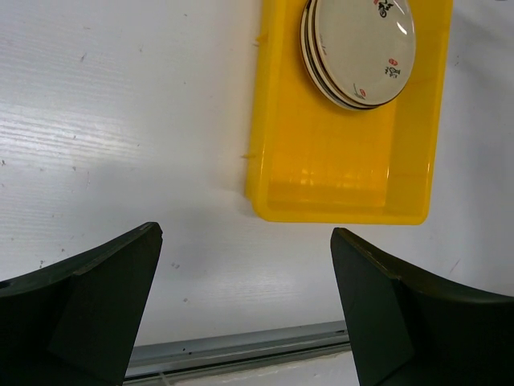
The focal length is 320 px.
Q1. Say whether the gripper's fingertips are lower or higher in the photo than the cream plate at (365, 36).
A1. Lower.

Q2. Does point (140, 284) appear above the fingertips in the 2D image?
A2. No.

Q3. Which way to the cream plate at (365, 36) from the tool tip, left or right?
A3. Right.

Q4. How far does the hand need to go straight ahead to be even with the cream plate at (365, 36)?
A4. 11.7 inches.

